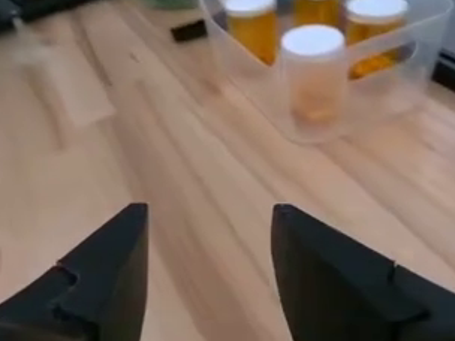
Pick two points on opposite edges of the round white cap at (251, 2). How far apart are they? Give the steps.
True span ≈ 4.4 cm
Edge pixels: (226, 2), (276, 2)
Span in pixels = 276 - 226 = 50 px
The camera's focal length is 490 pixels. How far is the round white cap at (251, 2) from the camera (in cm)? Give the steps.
Depth = focal length × true span / span in pixels = 490 × 4.4 / 50 = 43.1 cm
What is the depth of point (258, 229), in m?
0.32
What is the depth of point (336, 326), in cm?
7.5
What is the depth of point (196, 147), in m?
0.40
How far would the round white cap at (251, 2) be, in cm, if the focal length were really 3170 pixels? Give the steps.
Depth = focal length × true span / span in pixels = 3170 × 4.4 / 50 = 279.0 cm
